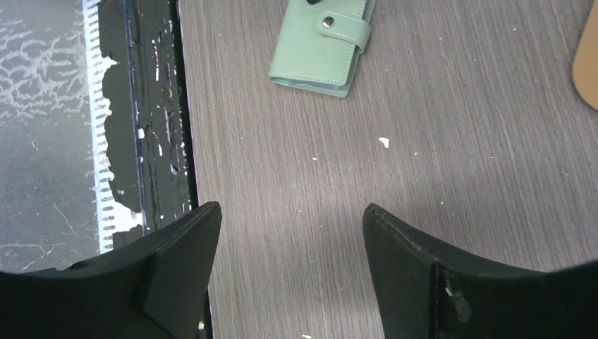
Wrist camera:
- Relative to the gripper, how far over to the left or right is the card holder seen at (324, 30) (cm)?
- Right: 2.9 cm
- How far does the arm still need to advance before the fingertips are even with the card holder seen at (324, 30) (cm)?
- 18.1 cm
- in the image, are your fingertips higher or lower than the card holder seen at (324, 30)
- Lower
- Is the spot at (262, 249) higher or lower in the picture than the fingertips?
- Lower
